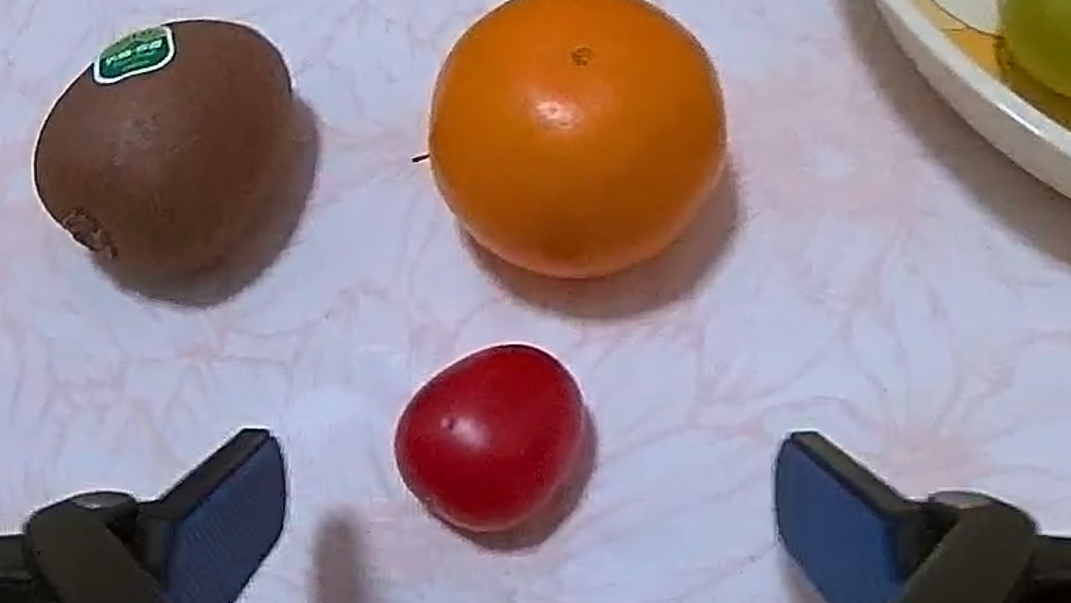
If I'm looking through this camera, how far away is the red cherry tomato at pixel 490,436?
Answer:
16.8 cm.
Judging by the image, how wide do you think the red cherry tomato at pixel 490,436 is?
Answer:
3.4 cm.
